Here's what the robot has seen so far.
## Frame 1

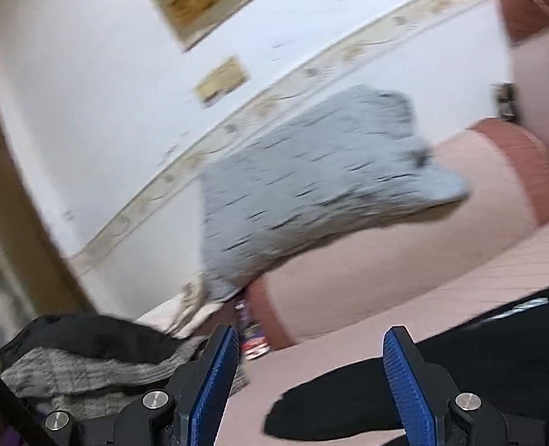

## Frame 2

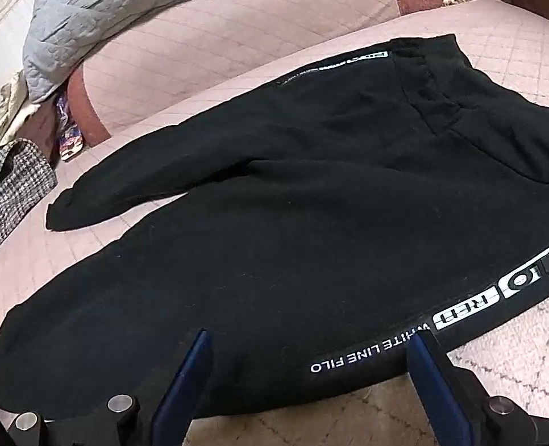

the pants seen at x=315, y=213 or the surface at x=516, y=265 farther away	pants seen at x=315, y=213
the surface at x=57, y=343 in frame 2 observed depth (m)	0.236
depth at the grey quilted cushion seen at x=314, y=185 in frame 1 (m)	0.751
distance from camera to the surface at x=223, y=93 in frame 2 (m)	0.533
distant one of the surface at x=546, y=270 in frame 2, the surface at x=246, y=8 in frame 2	surface at x=246, y=8 in frame 2
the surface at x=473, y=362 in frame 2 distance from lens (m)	0.118
